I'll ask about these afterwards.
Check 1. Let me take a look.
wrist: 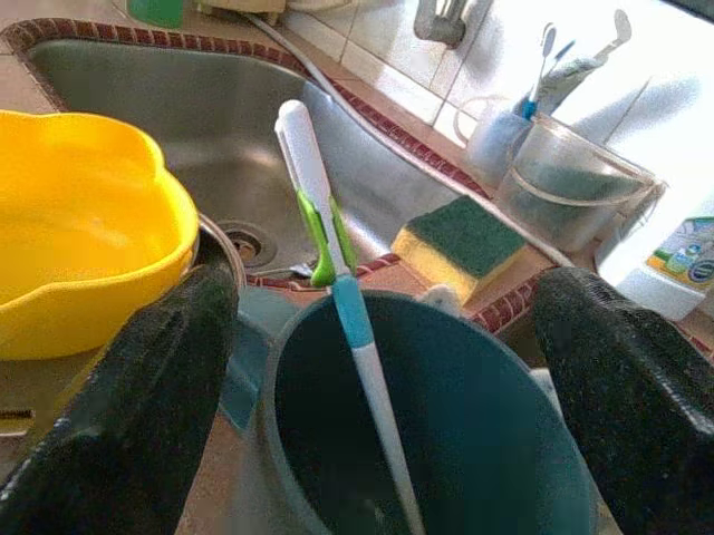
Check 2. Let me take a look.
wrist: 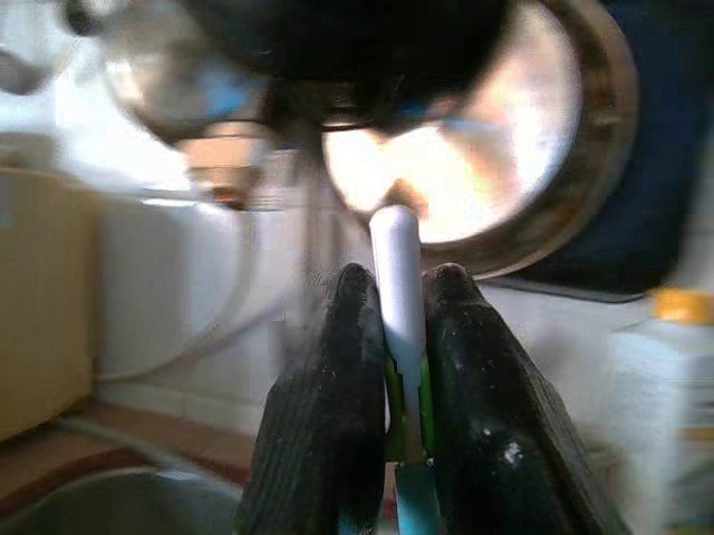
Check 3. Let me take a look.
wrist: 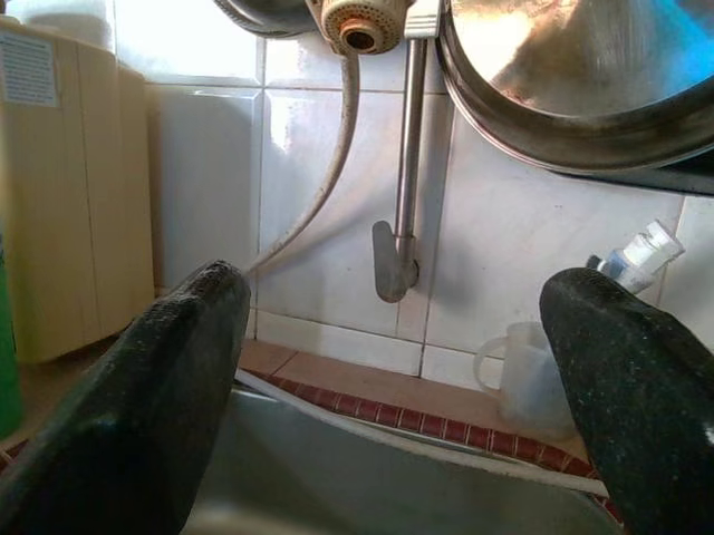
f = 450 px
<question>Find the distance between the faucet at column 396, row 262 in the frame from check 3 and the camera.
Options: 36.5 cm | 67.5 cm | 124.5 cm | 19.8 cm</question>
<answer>36.5 cm</answer>
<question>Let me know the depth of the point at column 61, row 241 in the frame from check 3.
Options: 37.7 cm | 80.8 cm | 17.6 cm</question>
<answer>37.7 cm</answer>
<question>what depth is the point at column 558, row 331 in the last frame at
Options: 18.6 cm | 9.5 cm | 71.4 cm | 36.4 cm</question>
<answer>9.5 cm</answer>
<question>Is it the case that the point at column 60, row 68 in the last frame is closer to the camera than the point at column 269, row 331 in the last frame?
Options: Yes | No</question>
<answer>Yes</answer>
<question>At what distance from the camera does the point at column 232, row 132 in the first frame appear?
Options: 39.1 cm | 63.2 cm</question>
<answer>63.2 cm</answer>
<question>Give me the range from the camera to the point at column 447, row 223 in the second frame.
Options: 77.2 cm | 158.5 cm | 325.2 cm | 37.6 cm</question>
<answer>37.6 cm</answer>
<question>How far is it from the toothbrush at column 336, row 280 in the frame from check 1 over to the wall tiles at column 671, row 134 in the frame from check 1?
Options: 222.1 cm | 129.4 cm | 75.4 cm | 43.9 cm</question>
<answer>43.9 cm</answer>
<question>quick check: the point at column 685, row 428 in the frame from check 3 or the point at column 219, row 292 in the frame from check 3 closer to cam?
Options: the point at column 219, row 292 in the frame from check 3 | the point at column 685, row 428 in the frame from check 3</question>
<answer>the point at column 685, row 428 in the frame from check 3</answer>
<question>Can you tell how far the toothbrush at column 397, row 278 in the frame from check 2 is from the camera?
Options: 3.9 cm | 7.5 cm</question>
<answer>7.5 cm</answer>
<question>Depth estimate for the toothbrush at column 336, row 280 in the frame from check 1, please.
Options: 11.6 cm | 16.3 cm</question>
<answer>11.6 cm</answer>
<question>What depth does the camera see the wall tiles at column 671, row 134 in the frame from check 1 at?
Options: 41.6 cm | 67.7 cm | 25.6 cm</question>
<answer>41.6 cm</answer>
